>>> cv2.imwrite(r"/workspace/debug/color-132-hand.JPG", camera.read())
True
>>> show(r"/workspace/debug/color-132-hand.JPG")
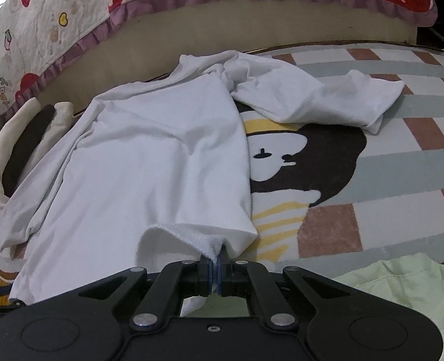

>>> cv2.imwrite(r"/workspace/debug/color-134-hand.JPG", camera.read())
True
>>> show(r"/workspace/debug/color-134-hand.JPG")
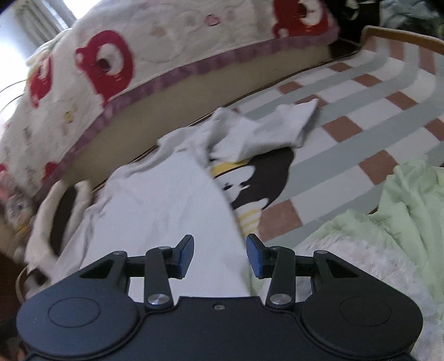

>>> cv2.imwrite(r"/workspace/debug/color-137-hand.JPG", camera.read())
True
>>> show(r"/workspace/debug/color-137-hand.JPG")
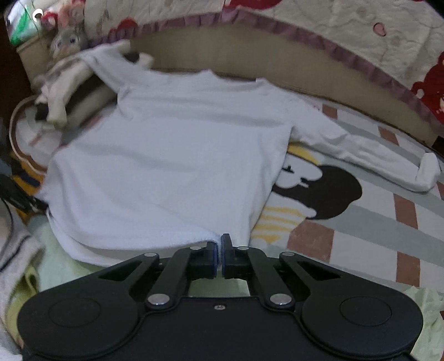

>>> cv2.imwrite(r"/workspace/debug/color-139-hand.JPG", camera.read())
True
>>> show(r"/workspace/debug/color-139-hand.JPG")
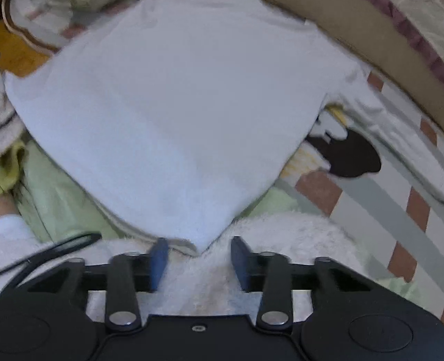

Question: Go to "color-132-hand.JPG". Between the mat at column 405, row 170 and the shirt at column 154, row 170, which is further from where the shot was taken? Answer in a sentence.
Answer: Ranking the shirt at column 154, row 170 and the mat at column 405, row 170 by depth, the farther comes out as the shirt.

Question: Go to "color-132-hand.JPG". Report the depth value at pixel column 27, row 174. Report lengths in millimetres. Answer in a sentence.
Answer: From the lens, pixel column 27, row 174 is about 437mm away.

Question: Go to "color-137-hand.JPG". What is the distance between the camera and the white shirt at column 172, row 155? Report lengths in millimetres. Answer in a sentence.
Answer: Measured from the camera, the white shirt at column 172, row 155 is 370mm away.

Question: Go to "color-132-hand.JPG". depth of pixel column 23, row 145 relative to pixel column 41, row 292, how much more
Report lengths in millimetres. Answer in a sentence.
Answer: The depth offset of pixel column 23, row 145 relative to pixel column 41, row 292 is 174mm.

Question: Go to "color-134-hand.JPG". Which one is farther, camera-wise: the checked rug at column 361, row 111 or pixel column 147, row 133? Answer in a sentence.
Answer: Between the checked rug at column 361, row 111 and pixel column 147, row 133, the more distant from the lens is pixel column 147, row 133.

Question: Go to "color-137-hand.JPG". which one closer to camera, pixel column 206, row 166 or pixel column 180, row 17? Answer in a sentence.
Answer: Of pixel column 206, row 166 and pixel column 180, row 17, the camera is closer to pixel column 206, row 166.

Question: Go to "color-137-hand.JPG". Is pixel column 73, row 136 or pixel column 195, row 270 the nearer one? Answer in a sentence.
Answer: Of pixel column 73, row 136 and pixel column 195, row 270, nearest the camera position is pixel column 195, row 270.

